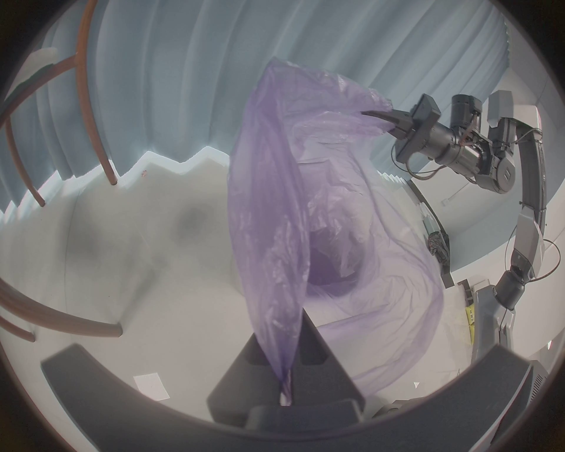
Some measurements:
- sensor-to-point (242, 328) distance: 11.8 in
- camera-nearest of point (174, 337) and point (231, 258): Point (174, 337)
- nearer the camera, point (238, 322) or point (229, 247): Point (238, 322)
- farther of point (182, 127) and point (230, 344): Point (182, 127)
- point (182, 127) / point (238, 322) distance: 20.7 in
